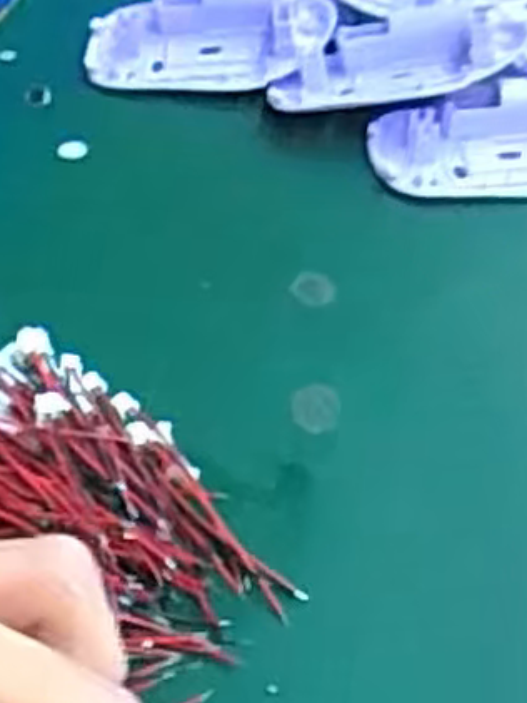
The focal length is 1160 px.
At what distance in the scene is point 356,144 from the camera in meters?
0.422

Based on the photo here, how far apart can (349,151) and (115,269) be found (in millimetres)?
98

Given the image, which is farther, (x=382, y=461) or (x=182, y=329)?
(x=182, y=329)

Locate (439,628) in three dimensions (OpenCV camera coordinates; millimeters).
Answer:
(43, 67, 277)

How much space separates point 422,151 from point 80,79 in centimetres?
13.7

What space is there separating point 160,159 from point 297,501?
0.531 ft

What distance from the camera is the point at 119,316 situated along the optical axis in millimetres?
370

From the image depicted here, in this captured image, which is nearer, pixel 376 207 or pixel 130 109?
pixel 376 207

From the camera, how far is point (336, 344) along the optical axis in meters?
0.346

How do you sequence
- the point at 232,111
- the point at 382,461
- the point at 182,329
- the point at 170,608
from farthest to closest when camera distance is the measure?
the point at 232,111, the point at 182,329, the point at 382,461, the point at 170,608

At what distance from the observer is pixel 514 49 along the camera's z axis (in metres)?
0.414

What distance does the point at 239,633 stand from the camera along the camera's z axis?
0.271 meters

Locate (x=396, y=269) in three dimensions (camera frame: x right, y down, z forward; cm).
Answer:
(4.2, -2.6, 37.2)

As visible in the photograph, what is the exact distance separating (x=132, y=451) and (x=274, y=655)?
69mm

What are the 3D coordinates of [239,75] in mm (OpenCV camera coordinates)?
(-9, -103, 441)

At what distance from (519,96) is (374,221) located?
0.076 m

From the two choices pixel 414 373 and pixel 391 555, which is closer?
pixel 391 555

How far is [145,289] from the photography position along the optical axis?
0.375m

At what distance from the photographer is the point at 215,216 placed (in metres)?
0.391

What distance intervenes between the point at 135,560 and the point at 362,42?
24.3cm

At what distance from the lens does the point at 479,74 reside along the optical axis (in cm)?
41.1

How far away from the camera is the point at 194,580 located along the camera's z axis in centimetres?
27.7

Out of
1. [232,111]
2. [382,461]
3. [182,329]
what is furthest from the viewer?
[232,111]
